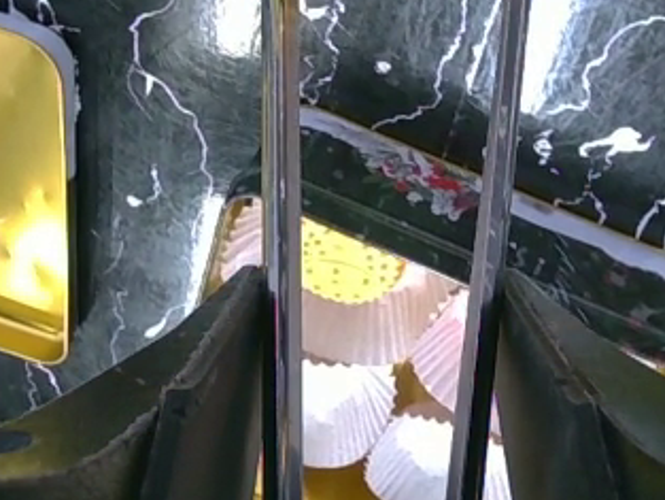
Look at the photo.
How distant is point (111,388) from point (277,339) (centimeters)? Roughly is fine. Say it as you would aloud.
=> Three centimetres
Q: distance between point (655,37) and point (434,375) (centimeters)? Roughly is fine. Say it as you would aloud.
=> Fifteen centimetres
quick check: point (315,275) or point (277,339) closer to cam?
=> Point (277,339)
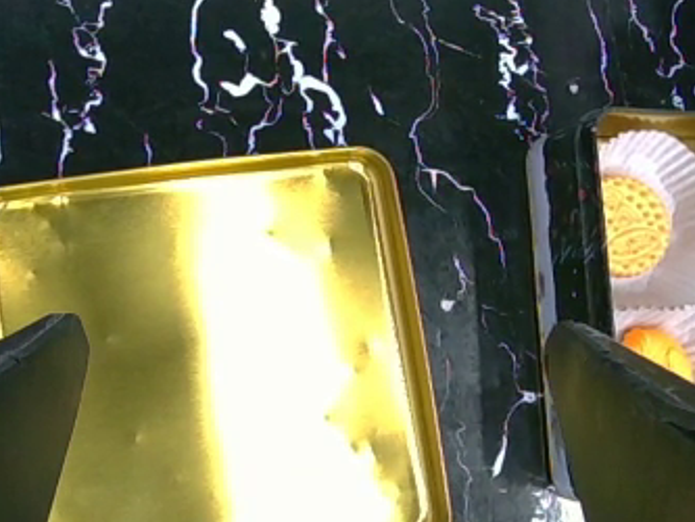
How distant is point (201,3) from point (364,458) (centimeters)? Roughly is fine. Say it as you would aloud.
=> Twenty-one centimetres
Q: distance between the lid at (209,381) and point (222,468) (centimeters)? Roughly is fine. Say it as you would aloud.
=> Four centimetres
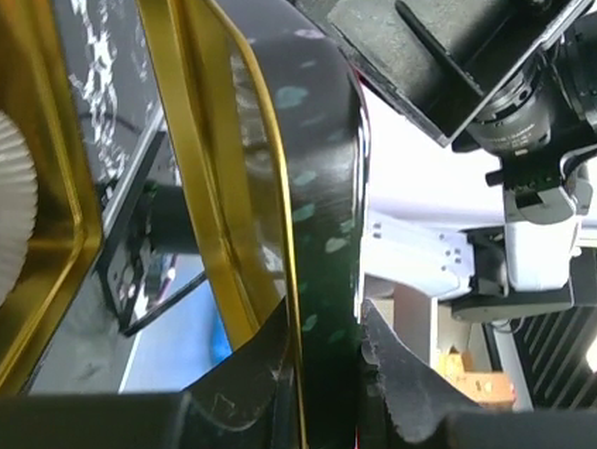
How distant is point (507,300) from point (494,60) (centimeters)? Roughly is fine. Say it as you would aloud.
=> Thirty-nine centimetres
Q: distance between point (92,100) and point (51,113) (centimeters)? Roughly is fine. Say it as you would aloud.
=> Sixteen centimetres
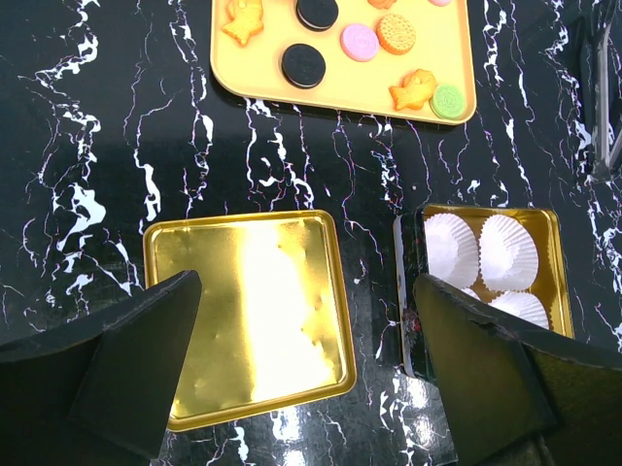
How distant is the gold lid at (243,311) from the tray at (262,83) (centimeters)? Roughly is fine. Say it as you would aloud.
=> Twenty-three centimetres
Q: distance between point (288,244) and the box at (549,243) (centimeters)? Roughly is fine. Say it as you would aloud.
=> Twenty-eight centimetres
